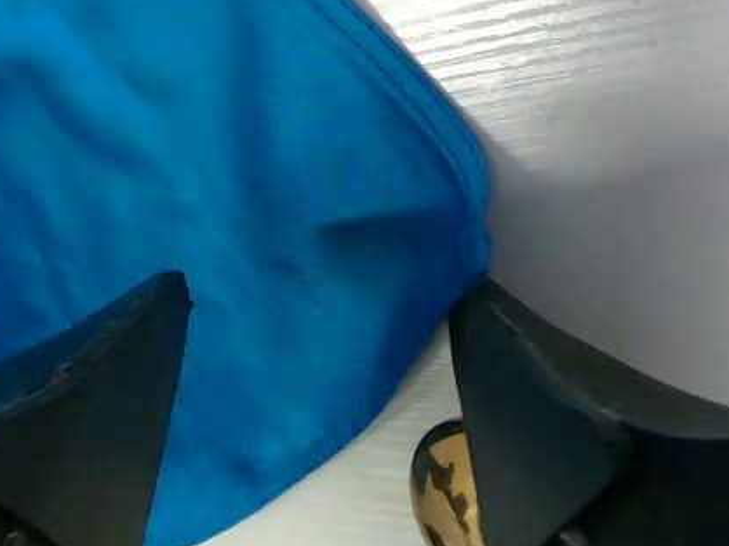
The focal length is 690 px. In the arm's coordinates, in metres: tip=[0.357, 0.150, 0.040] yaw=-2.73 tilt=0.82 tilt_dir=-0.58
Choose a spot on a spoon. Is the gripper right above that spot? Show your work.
Spoon: at (446, 526)
Going straight down, the gripper lands at: (351, 264)
Offset right in the picture ≈ 0.025 m
Offset up in the picture ≈ -0.063 m
Picture right, in the arm's axes = (cos(yaw), sin(yaw)) = (cos(-2.73), sin(-2.73)) = (-0.916, -0.400)
Picture up, in the arm's axes = (-sin(yaw), cos(yaw)) = (0.400, -0.916)
Move = offset right × picture right + offset up × picture up = 0.025 × (-0.916, -0.400) + (-0.063) × (0.400, -0.916) = (-0.048, 0.048) m
New position = tip + move = (0.357, 0.150) + (-0.048, 0.048) = (0.309, 0.198) m
Length of the move = √((-0.048)² + 0.048²) = 0.068 m
Lined up (within 0.02 m)? 0.068 ≥ 0.02, so no
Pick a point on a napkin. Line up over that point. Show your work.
Napkin: at (44, 86)
Going straight down, the gripper lands at: (351, 264)
Offset right in the picture ≈ -0.100 m
Offset up in the picture ≈ 0.040 m
Picture right, in the arm's axes = (cos(yaw), sin(yaw)) = (cos(-2.73), sin(-2.73)) = (-0.916, -0.400)
Picture up, in the arm's axes = (-sin(yaw), cos(yaw)) = (0.400, -0.916)
Move = offset right × picture right + offset up × picture up = -0.100 × (-0.916, -0.400) + 0.040 × (0.400, -0.916) = (0.108, 0.003) m
New position = tip + move = (0.357, 0.150) + (0.108, 0.003) = (0.465, 0.153) m
Length of the move = √(0.108² + 0.003²) = 0.108 m
Already lined up (within 0.02 m)? 0.108 ≥ 0.02, so no
